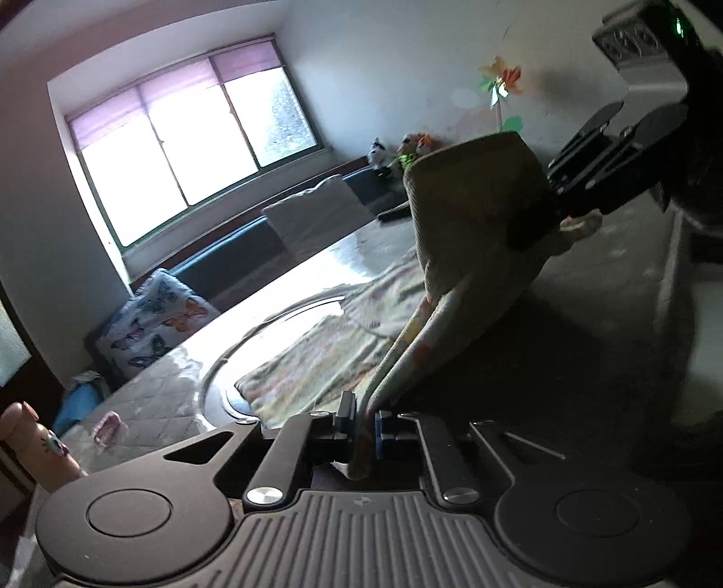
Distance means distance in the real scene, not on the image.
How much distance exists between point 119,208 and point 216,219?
2.866 feet

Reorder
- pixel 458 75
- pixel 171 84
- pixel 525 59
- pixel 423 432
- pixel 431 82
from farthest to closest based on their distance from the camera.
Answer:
pixel 171 84 → pixel 431 82 → pixel 458 75 → pixel 525 59 → pixel 423 432

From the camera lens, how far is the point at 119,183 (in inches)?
79.90

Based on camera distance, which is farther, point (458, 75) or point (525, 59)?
point (458, 75)

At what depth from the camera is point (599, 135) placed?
6.15 inches

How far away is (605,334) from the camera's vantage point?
0.22 metres

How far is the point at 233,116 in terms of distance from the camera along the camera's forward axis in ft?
7.96

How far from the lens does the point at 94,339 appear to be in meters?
1.48

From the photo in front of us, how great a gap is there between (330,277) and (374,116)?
2207 mm

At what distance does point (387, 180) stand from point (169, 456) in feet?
8.09

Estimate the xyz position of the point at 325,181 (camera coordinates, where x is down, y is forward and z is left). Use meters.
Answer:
(-0.891, 2.055, 0.254)

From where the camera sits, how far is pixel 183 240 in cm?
231.6

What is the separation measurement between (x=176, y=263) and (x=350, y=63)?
6.489 ft

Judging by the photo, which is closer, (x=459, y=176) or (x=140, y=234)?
(x=459, y=176)

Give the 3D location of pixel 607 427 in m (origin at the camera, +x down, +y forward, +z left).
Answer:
(0.067, 0.159, -0.150)

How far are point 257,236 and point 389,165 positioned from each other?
106.5 centimetres

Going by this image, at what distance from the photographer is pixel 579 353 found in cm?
21.9

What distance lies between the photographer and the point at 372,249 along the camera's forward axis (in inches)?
25.04

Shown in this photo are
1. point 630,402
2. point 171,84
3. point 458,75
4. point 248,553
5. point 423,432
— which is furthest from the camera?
point 171,84

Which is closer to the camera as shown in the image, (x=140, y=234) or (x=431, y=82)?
(x=431, y=82)

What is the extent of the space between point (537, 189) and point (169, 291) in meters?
1.81

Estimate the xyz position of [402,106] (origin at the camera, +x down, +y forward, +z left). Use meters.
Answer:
(-1.463, 1.985, -0.262)

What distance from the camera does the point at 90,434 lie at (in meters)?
0.40
